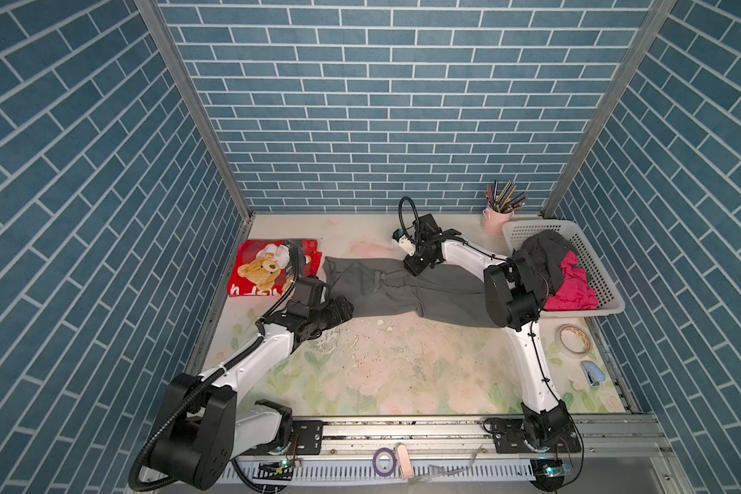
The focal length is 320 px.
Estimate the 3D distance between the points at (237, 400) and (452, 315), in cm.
67.7
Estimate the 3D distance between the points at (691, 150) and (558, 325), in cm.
53.3
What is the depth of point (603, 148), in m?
0.966
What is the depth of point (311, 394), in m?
0.819
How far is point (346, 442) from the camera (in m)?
0.758
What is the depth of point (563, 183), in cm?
114.6
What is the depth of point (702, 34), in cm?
66.8
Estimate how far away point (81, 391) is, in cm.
58.4
